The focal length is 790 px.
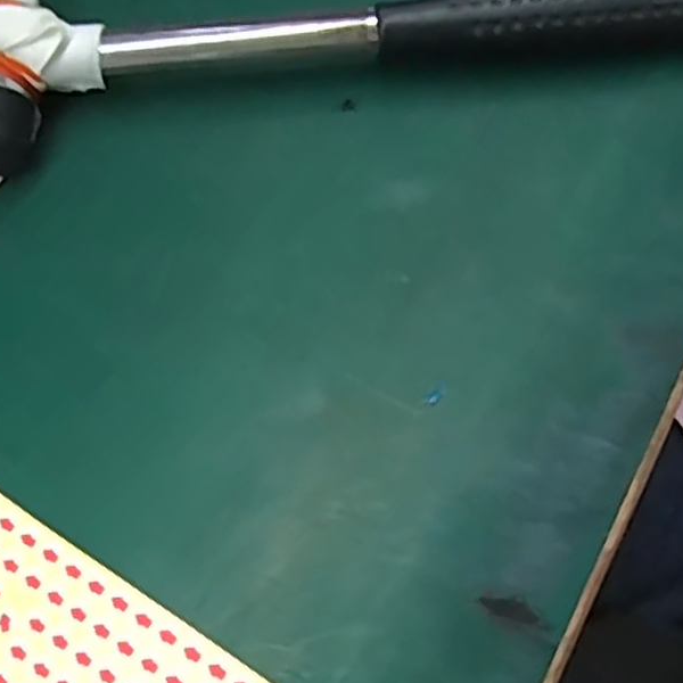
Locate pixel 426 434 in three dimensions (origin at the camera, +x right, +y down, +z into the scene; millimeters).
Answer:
(21, 23, 198)

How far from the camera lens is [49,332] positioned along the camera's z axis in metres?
0.213

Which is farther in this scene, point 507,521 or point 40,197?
point 40,197

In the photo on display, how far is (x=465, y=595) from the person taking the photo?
0.187 metres

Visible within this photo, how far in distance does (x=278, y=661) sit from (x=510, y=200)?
0.428ft

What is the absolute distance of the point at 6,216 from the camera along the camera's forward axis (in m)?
0.223

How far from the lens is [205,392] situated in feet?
0.674

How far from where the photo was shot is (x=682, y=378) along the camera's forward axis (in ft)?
0.649

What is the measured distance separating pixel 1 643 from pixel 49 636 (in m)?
0.011

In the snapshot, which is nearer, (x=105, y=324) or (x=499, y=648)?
(x=499, y=648)

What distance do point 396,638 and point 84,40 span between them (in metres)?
0.174

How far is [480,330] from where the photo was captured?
20.6 cm

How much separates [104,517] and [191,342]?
0.048m

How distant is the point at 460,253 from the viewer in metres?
0.212

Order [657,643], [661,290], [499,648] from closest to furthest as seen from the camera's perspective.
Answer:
[499,648] → [661,290] → [657,643]

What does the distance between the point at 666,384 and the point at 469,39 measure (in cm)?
10.6

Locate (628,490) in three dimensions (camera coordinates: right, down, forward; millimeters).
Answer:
(70, 36, 191)

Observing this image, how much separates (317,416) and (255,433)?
0.053 feet

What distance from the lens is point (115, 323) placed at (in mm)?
211

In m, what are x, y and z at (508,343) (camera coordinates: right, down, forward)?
(0.044, 0.000, 0.204)

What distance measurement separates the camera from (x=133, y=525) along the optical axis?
19.7 cm

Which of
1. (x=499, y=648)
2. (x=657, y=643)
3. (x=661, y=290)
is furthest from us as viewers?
(x=657, y=643)
